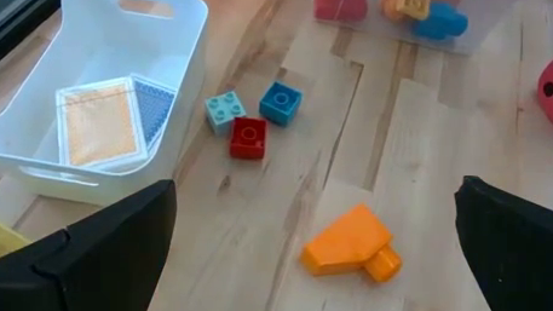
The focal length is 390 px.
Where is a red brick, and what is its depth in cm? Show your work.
Position in the image: (248, 137)
Endpoints: (246, 159), (249, 117)
Size in pixels = √((249 - 246)² + (159 - 117)²) = 42 px
Actual size ≈ 3.9 cm
Depth = focal length × actual size / size in pixels = 390 × 3.9 / 42 = 36.2 cm
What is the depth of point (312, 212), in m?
0.343
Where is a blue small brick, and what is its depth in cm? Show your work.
Position in the image: (280, 102)
Endpoints: (270, 121), (288, 86)
Size in pixels = √((288 - 270)² + (121 - 86)²) = 39 px
Actual size ≈ 4.0 cm
Depth = focal length × actual size / size in pixels = 390 × 4.0 / 39 = 40.0 cm
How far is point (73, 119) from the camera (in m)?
0.325
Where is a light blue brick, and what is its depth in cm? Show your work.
Position in the image: (224, 111)
Endpoints: (208, 119), (243, 107)
Size in pixels = √((243 - 208)² + (119 - 107)²) = 37 px
Actual size ≈ 3.4 cm
Depth = focal length × actual size / size in pixels = 390 × 3.4 / 37 = 35.8 cm
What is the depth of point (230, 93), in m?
0.381
